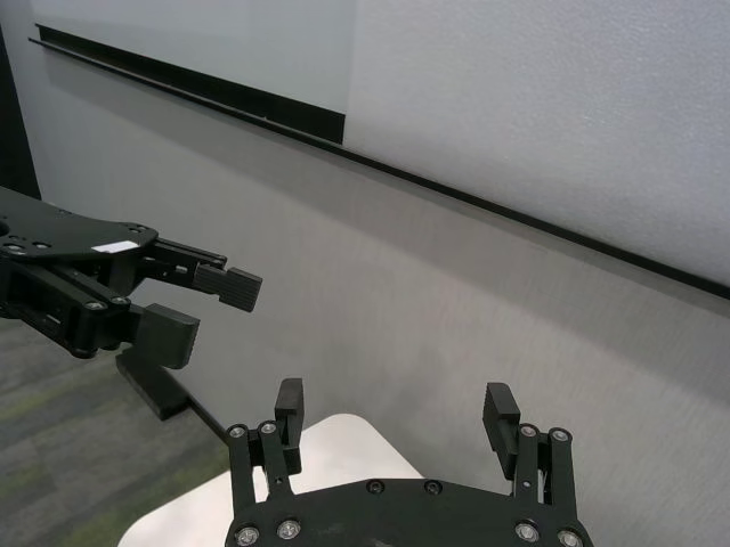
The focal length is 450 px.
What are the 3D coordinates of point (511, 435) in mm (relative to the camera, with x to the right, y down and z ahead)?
(49, 53, 149)

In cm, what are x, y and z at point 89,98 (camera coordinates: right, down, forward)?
(-73.9, -47.7, 119.5)

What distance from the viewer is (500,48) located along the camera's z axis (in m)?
0.484

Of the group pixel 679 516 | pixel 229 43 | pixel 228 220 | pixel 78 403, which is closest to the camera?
pixel 679 516

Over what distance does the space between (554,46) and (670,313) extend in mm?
310

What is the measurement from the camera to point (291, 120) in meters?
0.717

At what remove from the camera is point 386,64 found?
575mm

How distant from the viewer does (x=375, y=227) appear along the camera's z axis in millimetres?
698

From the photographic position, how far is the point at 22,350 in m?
1.614

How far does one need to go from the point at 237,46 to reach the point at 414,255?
459 mm

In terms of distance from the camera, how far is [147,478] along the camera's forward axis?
1.239 metres

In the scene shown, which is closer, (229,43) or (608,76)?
(608,76)

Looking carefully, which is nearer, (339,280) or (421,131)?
(421,131)

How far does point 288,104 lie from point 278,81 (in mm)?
39

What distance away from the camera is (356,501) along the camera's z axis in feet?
0.355

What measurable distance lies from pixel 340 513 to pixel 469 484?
73.0cm

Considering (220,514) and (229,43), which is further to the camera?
(229,43)

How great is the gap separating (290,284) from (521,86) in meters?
0.550

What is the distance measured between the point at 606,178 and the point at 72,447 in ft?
4.937

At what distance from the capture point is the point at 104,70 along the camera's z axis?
43.59 inches

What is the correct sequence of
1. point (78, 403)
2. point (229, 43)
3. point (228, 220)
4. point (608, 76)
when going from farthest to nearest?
1. point (78, 403)
2. point (228, 220)
3. point (229, 43)
4. point (608, 76)

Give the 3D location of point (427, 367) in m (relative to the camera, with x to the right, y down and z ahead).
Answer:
(0.100, 0.147, 0.724)

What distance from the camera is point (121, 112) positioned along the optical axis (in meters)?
1.102
